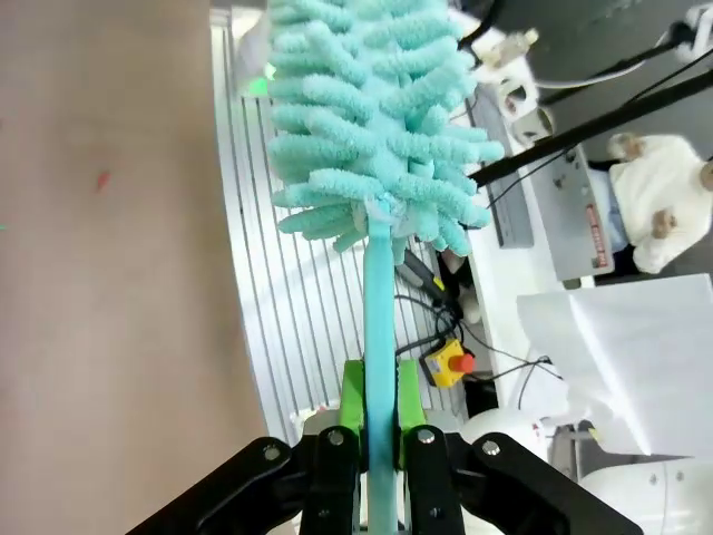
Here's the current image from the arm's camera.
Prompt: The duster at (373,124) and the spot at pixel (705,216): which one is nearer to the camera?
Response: The duster at (373,124) is closest.

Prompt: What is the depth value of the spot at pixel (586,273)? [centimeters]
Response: Maybe 87.5 centimetres.

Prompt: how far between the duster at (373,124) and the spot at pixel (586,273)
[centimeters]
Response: Close to 94.6 centimetres.

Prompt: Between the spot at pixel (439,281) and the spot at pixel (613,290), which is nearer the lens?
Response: The spot at pixel (613,290) is closer to the camera.

